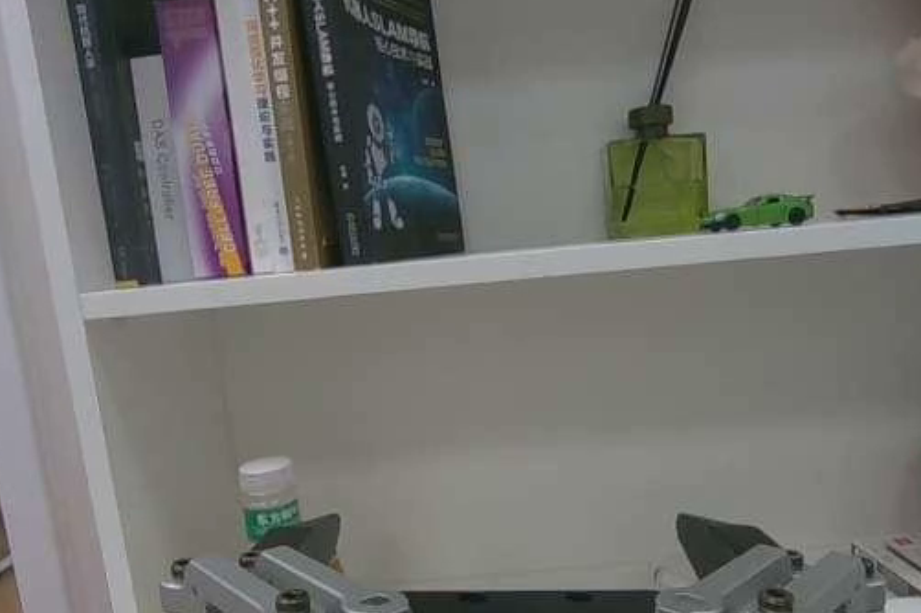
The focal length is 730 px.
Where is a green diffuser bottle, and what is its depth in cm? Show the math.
Pixel: (659, 182)
Edge pixels: (608, 171), (707, 171)
Size in pixels = 707 − 608 = 99 px
Physical size ≈ 8.9 cm
Depth = focal length × physical size ÷ size in pixels = 730 × 8.9 ÷ 99 = 65.6 cm
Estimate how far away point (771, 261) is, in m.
0.704
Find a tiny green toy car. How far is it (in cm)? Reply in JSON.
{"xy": [773, 210], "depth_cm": 47.6}
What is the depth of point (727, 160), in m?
0.696
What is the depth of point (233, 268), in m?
0.544
